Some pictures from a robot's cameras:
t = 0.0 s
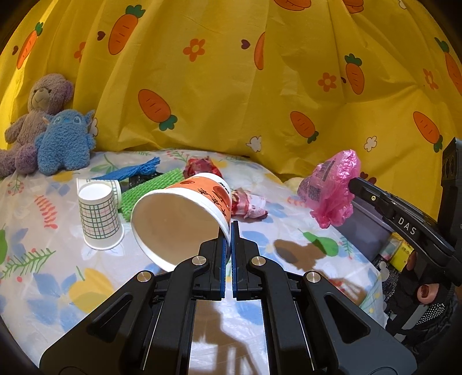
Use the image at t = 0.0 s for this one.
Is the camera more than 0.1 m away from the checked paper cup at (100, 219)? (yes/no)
yes

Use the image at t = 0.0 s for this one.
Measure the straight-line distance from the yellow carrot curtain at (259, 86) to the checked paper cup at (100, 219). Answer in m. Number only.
0.506

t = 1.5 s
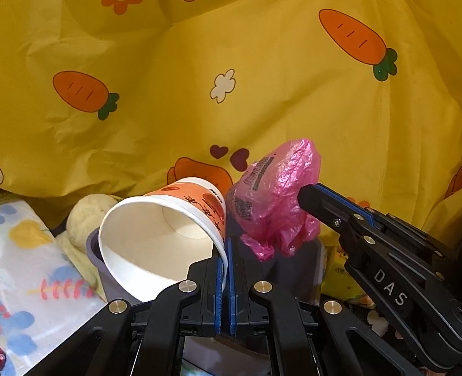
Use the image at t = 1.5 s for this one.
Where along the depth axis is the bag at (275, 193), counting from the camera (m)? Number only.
0.150

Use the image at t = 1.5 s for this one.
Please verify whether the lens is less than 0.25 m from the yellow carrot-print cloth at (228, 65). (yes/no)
no

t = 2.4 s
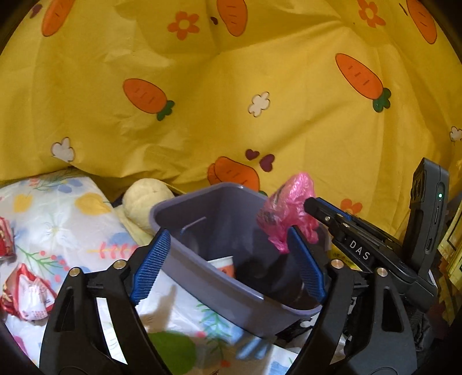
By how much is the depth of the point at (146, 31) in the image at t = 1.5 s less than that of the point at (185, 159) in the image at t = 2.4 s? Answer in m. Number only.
0.176

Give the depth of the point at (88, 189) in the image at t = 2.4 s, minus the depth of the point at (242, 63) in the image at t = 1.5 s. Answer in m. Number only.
-0.099

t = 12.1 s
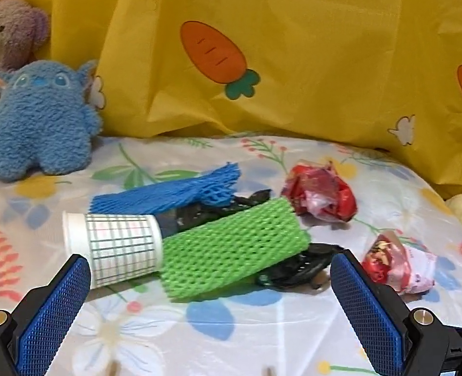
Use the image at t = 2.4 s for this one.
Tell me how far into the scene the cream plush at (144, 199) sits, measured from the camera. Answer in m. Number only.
0.352

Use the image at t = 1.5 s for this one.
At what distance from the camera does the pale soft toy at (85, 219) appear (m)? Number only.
0.329

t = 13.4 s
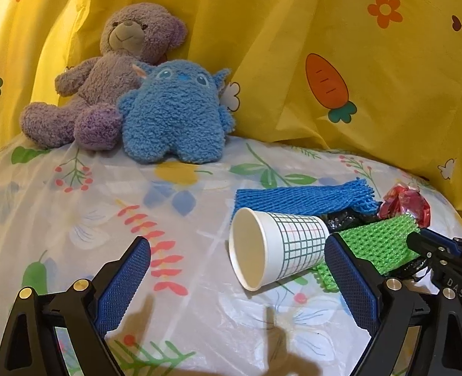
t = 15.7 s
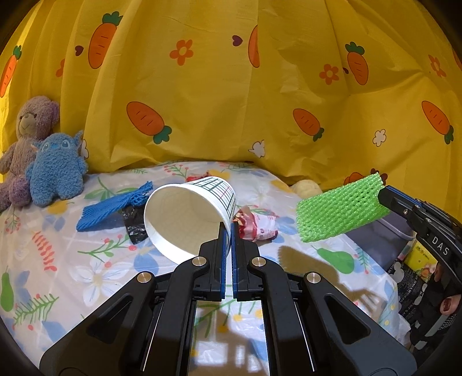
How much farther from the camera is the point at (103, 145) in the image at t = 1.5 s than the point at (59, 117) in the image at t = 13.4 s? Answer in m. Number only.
0.149

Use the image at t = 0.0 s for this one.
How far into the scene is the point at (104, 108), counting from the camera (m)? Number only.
0.356

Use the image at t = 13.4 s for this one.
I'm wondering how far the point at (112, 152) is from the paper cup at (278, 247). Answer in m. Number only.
0.296

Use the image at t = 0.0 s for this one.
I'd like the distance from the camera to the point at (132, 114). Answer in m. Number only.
0.447

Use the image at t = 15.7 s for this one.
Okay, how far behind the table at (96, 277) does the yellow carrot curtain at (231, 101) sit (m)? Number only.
0.252

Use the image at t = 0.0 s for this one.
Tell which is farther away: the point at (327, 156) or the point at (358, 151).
point at (327, 156)

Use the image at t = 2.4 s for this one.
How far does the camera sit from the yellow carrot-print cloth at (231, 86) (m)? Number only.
0.435

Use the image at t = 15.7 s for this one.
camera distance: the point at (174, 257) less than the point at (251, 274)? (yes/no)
no

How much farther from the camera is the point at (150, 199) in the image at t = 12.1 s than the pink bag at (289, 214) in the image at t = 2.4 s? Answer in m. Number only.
0.103

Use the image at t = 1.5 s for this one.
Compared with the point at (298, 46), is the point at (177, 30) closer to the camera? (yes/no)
no

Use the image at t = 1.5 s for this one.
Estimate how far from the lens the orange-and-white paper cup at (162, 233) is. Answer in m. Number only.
0.148

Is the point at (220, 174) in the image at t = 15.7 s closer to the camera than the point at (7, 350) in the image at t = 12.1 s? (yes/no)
no

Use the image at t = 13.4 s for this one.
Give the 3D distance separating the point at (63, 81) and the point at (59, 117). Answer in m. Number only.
0.130

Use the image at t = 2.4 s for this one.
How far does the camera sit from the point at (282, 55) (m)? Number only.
0.339

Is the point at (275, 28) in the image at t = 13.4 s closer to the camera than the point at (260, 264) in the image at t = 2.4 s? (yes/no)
yes

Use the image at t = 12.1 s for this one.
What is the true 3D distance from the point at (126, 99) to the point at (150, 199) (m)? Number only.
0.200

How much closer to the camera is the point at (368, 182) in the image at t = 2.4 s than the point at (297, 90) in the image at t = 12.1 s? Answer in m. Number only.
0.147

